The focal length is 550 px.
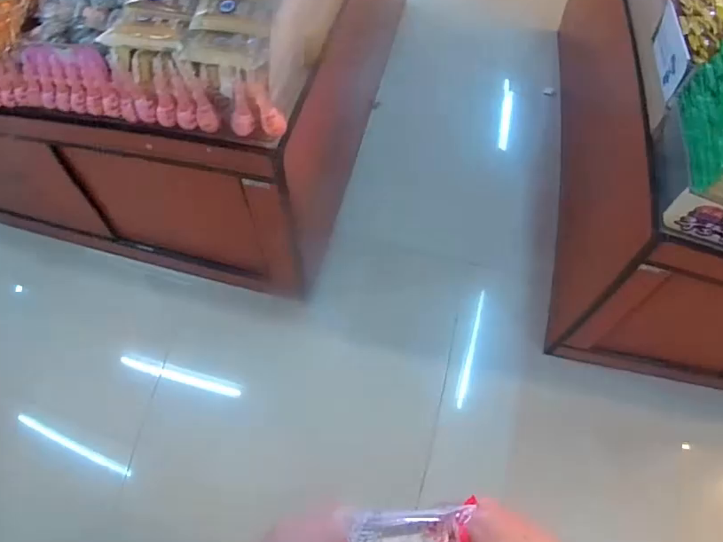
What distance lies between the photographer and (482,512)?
29.0cm

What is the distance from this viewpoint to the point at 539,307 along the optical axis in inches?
67.20

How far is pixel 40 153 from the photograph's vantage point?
1.320 metres

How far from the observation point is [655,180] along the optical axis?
0.988 meters

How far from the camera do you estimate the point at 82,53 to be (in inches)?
33.77

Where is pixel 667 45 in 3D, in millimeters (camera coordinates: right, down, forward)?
(692, -496, 1003)

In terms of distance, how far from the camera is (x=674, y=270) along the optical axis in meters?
1.048

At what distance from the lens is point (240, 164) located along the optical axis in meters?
1.052

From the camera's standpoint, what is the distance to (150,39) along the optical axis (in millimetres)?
810

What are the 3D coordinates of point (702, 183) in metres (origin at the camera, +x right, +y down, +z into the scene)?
(0.603, -0.151, 0.816)

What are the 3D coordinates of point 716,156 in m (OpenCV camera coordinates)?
(0.623, -0.196, 0.790)

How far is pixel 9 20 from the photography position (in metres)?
0.843
